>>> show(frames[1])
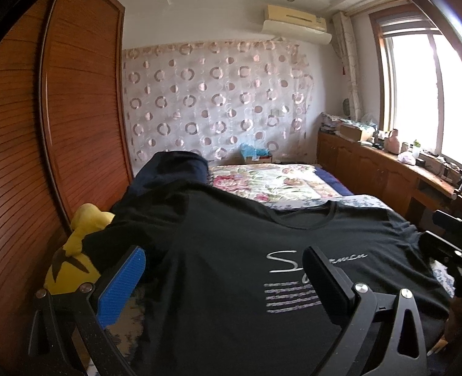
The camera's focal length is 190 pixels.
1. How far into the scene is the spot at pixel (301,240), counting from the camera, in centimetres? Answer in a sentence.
Seen from the camera, the spot at pixel (301,240) lies at a depth of 30.9 cm.
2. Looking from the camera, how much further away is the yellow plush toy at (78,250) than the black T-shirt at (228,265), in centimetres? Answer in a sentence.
The depth of the yellow plush toy at (78,250) minus the depth of the black T-shirt at (228,265) comes out to 10.5 cm.
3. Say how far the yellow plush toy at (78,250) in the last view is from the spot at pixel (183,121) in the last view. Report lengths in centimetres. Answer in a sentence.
Measured point to point, the yellow plush toy at (78,250) in the last view and the spot at pixel (183,121) in the last view are 174.4 cm apart.
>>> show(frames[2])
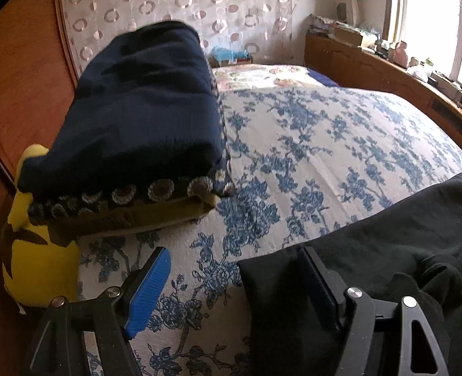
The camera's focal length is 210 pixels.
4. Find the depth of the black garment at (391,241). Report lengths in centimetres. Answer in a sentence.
Relative to the camera, the black garment at (391,241) sits at a depth of 11.8 cm.
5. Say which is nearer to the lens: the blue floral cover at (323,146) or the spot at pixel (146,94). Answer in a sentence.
Of the blue floral cover at (323,146) and the spot at pixel (146,94), the lower depth value goes to the spot at pixel (146,94).
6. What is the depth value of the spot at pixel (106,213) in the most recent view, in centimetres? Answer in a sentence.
Along the camera's viewing axis, the spot at pixel (106,213) in the most recent view is 10.7 cm out.
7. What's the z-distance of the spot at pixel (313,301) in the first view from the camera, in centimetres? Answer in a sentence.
In camera coordinates, the spot at pixel (313,301) in the first view has a depth of 20.7 cm.
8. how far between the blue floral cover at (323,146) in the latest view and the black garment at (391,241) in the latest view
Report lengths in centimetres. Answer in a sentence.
The blue floral cover at (323,146) in the latest view and the black garment at (391,241) in the latest view sit about 12.1 cm from each other.
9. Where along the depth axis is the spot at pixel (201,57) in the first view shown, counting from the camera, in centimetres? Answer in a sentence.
The distance between the camera and the spot at pixel (201,57) in the first view shown comes out to 161.6 cm.
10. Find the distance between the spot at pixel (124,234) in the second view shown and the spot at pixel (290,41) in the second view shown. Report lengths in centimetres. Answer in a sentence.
Measured point to point, the spot at pixel (124,234) in the second view shown and the spot at pixel (290,41) in the second view shown are 219.6 cm apart.
